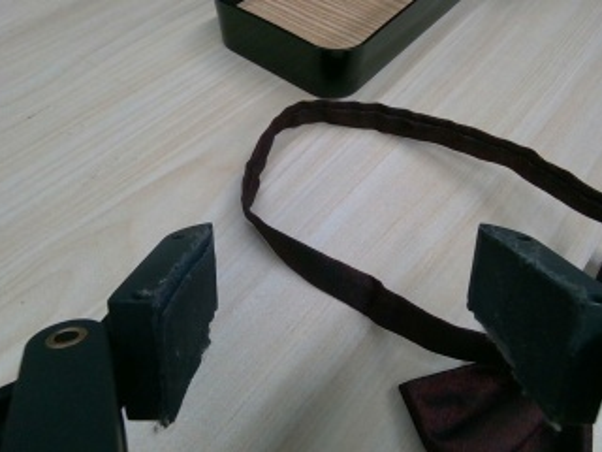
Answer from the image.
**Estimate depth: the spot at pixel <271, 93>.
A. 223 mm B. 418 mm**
A

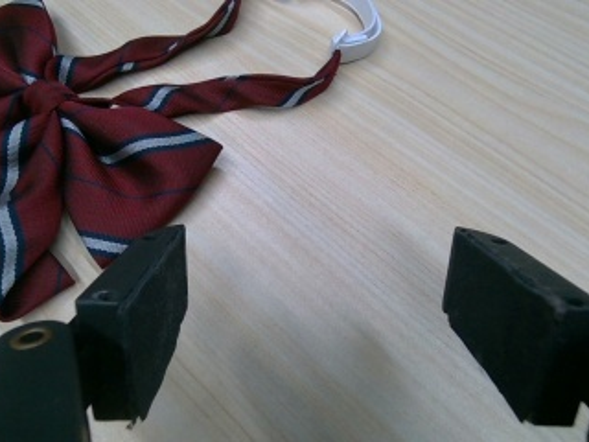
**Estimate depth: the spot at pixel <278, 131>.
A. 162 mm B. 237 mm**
A

